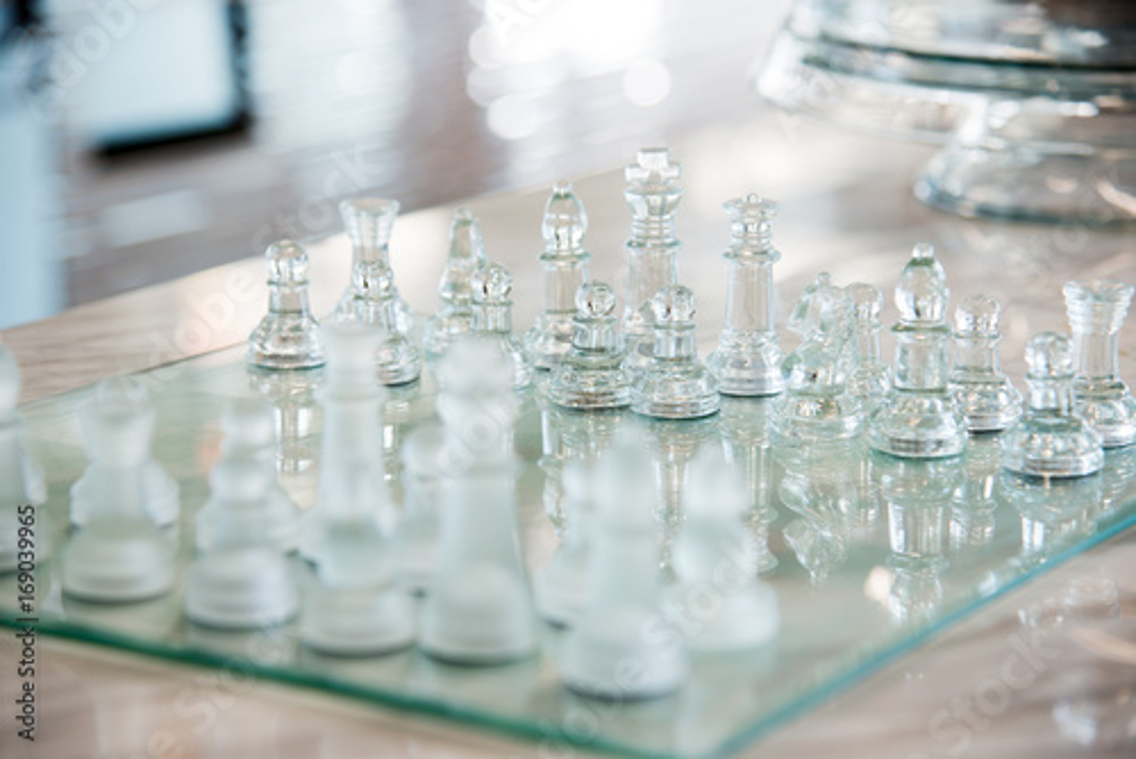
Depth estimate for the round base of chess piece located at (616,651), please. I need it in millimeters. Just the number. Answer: 592
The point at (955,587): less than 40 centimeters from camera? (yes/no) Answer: no
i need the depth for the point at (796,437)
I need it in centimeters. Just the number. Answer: 78.0
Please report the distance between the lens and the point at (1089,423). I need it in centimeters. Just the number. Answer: 77.5
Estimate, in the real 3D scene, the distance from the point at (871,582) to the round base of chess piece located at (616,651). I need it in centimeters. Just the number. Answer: 9.0
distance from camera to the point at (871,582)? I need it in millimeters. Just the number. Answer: 663
